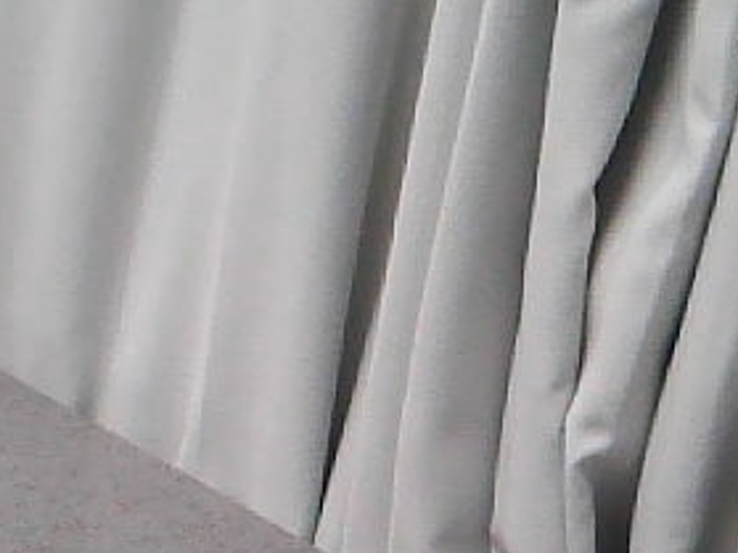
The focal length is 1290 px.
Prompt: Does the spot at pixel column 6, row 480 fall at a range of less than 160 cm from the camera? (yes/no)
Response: yes

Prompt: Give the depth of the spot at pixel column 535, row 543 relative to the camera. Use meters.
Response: about 0.664 m

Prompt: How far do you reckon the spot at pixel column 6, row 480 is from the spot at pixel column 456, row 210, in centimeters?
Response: about 31.5 cm

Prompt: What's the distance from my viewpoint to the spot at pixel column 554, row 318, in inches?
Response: about 24.5 in

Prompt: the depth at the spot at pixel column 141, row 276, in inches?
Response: about 33.3 in

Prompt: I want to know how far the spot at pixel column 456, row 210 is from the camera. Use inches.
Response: about 25.6 in

